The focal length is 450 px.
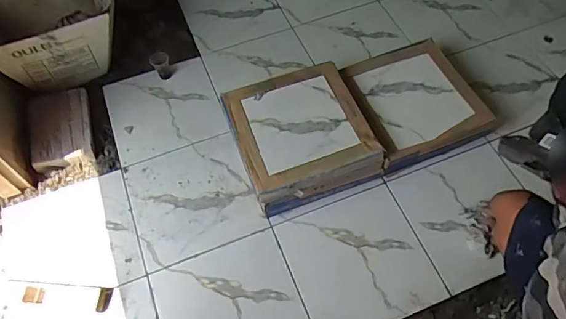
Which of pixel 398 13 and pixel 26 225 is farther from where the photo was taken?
pixel 398 13

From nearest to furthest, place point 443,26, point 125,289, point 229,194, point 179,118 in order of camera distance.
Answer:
point 125,289, point 229,194, point 179,118, point 443,26

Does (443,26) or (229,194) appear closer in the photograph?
(229,194)

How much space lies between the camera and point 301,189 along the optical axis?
1.364m

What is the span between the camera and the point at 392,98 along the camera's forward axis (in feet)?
5.235

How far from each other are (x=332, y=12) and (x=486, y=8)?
680 mm

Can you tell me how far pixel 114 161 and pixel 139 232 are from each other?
0.318 meters

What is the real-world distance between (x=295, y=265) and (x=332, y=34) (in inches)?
40.20

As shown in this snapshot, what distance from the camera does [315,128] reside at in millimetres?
1453

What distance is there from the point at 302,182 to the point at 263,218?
198 millimetres

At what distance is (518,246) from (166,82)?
135.6 cm

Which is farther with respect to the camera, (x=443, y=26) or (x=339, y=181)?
(x=443, y=26)

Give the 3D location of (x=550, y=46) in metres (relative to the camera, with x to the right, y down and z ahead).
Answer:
(1.095, -0.461, 1.849)

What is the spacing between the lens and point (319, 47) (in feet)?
6.157

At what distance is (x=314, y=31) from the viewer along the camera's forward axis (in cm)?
193.4

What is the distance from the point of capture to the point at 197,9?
2.038m

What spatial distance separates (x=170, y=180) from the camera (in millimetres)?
1556

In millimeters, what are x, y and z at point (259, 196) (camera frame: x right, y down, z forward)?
(-68, 110, 1339)

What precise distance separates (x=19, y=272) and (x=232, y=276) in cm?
64.8

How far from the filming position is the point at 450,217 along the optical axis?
141.7 centimetres

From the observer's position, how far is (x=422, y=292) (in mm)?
1319

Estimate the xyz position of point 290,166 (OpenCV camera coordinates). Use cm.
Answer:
(2.2, 2.2, 138.7)

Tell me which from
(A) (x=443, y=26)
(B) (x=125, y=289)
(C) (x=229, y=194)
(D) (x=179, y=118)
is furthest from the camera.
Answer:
(A) (x=443, y=26)
